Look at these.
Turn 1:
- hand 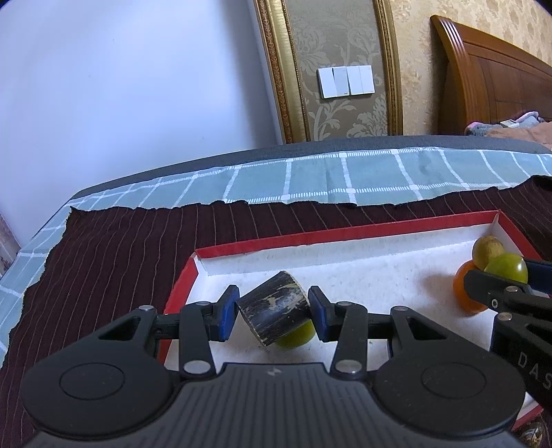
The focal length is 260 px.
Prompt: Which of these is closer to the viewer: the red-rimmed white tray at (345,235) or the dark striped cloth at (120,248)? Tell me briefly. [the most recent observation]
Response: The red-rimmed white tray is in front.

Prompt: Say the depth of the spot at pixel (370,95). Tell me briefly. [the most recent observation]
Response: Depth: 672mm.

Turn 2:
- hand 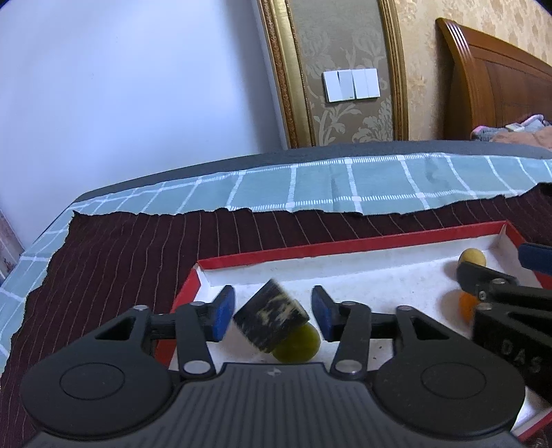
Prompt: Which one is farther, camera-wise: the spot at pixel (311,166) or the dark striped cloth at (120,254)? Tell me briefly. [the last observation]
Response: The more distant is the spot at pixel (311,166).

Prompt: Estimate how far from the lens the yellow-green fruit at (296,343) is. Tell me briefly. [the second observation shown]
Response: About 155mm from the camera.

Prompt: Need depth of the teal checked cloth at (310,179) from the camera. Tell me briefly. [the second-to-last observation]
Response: It's 378mm away.

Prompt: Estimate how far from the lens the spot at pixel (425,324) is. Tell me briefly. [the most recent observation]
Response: About 77mm from the camera.

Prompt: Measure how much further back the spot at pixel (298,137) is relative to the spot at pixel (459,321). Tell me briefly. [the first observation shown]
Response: Around 548mm, I think.

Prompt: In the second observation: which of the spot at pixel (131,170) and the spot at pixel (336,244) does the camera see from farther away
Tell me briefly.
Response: I'd go with the spot at pixel (131,170).

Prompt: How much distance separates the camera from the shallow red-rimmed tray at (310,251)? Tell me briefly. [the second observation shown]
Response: Its depth is about 217mm.

